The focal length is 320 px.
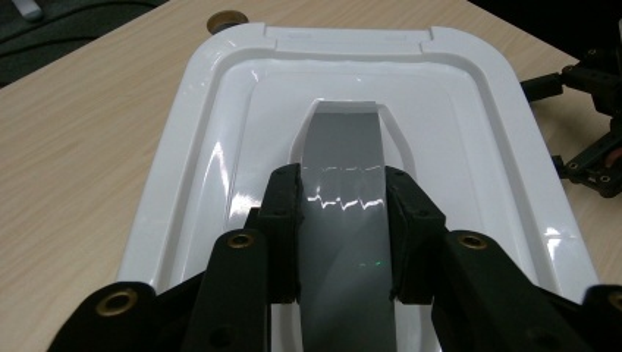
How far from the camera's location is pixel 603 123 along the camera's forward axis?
32.5 cm

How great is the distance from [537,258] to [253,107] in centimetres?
13.8

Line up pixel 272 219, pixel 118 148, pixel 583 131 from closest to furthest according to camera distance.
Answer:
pixel 272 219
pixel 118 148
pixel 583 131

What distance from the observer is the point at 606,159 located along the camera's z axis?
9.39 inches

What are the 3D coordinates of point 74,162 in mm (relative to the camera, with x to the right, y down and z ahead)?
(-215, -12, 288)

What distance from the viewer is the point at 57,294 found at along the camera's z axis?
237 mm

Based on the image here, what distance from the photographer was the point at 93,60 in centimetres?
34.6

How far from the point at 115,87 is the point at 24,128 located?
0.090m

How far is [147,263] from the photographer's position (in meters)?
0.098

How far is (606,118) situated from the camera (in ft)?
1.076

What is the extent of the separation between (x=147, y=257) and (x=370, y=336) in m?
0.070

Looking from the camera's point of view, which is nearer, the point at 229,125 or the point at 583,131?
the point at 229,125

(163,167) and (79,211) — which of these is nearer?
(163,167)

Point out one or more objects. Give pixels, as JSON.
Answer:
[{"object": "grey handle", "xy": [345, 213]}]

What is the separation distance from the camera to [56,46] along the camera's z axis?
1235 millimetres

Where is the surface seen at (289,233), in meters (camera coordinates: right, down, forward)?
(-0.005, 0.014, 0.075)

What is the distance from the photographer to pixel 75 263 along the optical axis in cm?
24.7
